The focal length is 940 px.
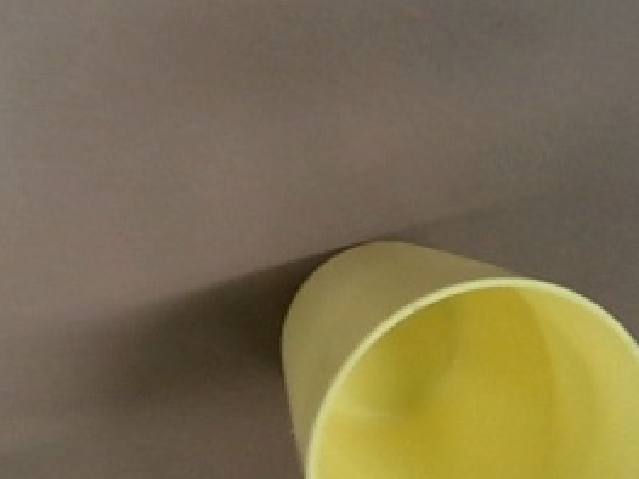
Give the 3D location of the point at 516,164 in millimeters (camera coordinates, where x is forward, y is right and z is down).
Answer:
(265, 54, -21)

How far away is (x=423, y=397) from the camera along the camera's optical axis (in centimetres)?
27.2

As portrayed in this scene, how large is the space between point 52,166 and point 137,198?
0.92 inches

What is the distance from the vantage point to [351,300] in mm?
211

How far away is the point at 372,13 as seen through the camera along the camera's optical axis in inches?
9.75

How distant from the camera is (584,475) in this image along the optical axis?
217 mm

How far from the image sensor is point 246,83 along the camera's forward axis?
24.4 cm

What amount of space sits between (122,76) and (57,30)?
2.0 cm

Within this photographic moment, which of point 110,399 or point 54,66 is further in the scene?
point 110,399

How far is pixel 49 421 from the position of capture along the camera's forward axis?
0.25 m

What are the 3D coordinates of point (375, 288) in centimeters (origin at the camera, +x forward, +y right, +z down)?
(20.7, 1.2, 1.1)

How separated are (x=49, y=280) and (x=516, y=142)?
132 mm

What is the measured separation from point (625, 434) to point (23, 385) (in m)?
0.15

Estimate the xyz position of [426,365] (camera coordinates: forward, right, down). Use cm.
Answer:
(27.0, 3.0, 3.6)

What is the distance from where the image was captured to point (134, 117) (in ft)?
0.79

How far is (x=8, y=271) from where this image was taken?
241 millimetres

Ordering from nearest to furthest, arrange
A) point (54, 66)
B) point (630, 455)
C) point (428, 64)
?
point (630, 455) → point (54, 66) → point (428, 64)

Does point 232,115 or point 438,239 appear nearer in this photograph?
point 232,115

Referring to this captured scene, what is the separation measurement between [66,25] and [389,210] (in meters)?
0.10

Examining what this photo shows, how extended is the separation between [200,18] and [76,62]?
0.109ft

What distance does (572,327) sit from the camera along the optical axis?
0.21m

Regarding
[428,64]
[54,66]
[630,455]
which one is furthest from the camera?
[428,64]
